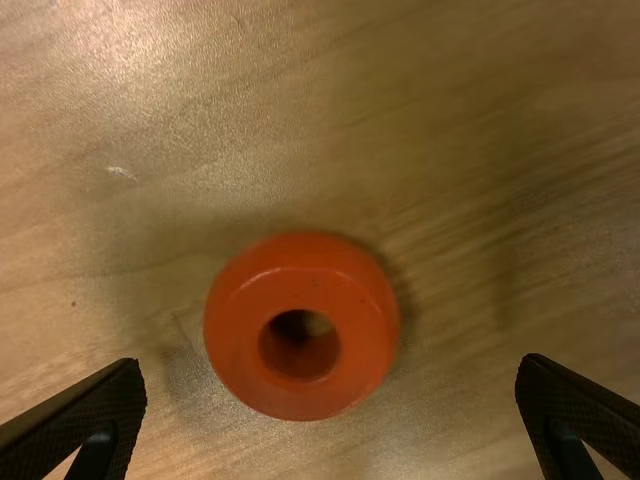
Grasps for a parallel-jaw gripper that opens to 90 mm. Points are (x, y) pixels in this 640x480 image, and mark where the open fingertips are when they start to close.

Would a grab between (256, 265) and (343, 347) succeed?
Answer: No

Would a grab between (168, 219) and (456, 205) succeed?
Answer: No

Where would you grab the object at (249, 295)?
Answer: [[172, 303], [439, 316]]

